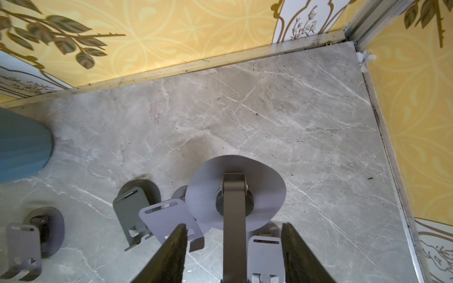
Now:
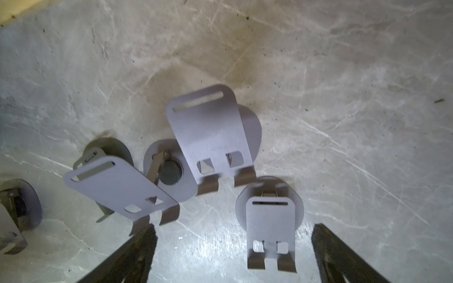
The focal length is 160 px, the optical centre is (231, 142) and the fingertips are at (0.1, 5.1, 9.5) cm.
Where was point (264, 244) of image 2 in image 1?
[260, 277]
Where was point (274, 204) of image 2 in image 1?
[269, 243]
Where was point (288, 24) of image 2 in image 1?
[281, 121]
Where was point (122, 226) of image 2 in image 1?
[139, 257]
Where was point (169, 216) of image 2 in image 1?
[196, 246]
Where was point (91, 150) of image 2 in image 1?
[133, 188]
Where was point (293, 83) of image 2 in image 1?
[283, 156]
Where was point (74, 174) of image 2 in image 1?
[149, 208]
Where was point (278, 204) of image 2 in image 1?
[271, 242]
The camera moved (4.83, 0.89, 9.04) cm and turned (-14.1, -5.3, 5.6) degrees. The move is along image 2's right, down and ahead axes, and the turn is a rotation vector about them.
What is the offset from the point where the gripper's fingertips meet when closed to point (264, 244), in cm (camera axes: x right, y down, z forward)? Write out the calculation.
In image 1: (260, 277)
Lens distortion: small, but non-square pixels can throw off triangulation
Depth by eye ≈ 20.0 cm
Right of the camera ≈ 4.2 cm
Down from the camera ≈ 11.9 cm
Offset = (right, down, depth) − fingertips = (4.2, 11.9, 20.0) − (0.1, 5.1, 9.5) = (4.1, 6.8, 10.5) cm
Between the fingers? no
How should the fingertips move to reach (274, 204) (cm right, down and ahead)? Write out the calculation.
In image 1: (269, 243)
Lens distortion: small
With the camera's turn undone = (269, 243) rotated by (14.1, 5.3, -5.6) degrees = (287, 192)
Parallax in x = 287 − 274 = 13 px
Pixels from centre = 287 − 231 = 56 px
Depth = (focal length × move right − pixels from centre × move ahead) / parallax = (160 × 4.83 − 56 × 9.04) / 13 = (772.8 − 506.24) / 13 = 266.56 / 13 = 20.5 cm
Right of the camera ≈ 5.6 cm
Down from the camera ≈ 7.5 cm
Offset = (right, down, depth) − fingertips = (5.6, 7.5, 20.5) − (0.1, 5.1, 9.5) = (5.5, 2.4, 11.0) cm
Between the fingers? no
